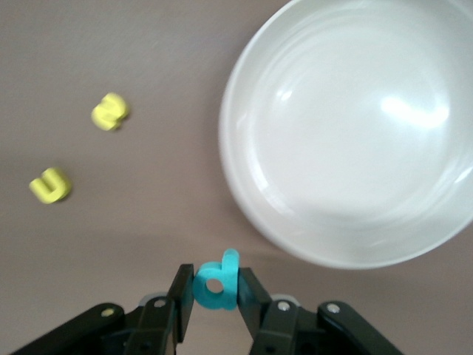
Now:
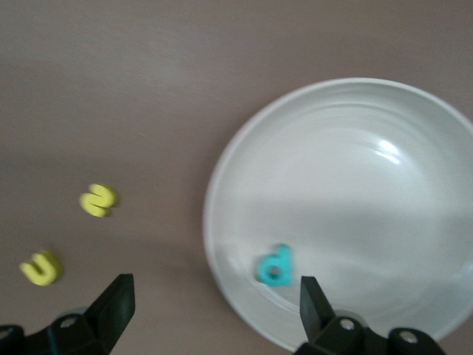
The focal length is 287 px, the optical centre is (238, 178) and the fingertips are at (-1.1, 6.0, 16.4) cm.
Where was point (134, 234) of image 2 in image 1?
[145, 149]
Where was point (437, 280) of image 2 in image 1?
[439, 190]
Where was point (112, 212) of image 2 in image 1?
[123, 125]
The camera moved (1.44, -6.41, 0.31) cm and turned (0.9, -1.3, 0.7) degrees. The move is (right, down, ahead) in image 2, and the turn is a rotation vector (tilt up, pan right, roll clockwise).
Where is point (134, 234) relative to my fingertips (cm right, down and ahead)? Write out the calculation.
Same point in image 1: (145, 149)
Lens distortion: small
Corrected for the turn = (145, 149) rotated by (-0.9, 1.3, -0.7) degrees = (152, 155)
Disparity in y = 155 - 234 = -79 px
Pixels from centre = 155 - 178 = -23 px
Depth = (focal length * move down - pixels from centre * move ahead) / disparity = (287 * (-6.41) - (-23) * 0.31) / (-79) = (-1839.67 - (-7.13)) / (-79) = -1832.54 / (-79) = 23.2 cm
Right of the camera = (x - centre x) * depth / focal length = (134 - 238) * 23.2 / 287 = -8.4 cm
Down from the camera = (y - centre y) * depth / focal length = (234 - 178) * 23.2 / 287 = 4.5 cm
Offset = (right, down, depth) - fingertips = (-8.4, 4.5, 23.2) - (-1.1, 6.0, 16.4) = (-7.3, -1.5, 6.8) cm
Would closing now pinch that exact spot? no
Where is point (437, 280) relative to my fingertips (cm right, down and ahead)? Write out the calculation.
Same point in image 1: (439, 190)
Lens distortion: small
Corrected for the turn = (439, 190) rotated by (-0.9, 1.3, -0.7) degrees = (449, 192)
Disparity in y = 192 - 280 = -88 px
Pixels from centre = 192 - 178 = 14 px
Depth = (focal length * move down - pixels from centre * move ahead) / disparity = (287 * (-6.41) - 14 * 0.31) / (-88) = (-1839.67 - 4.34) / (-88) = -1844.01 / (-88) = 21.0 cm
Right of the camera ≈ 14.8 cm
Down from the camera ≈ 7.5 cm
Offset = (right, down, depth) - fingertips = (14.8, 7.5, 21.0) - (-1.1, 6.0, 16.4) = (15.9, 1.5, 4.6) cm
Would closing now pinch that exact spot? no
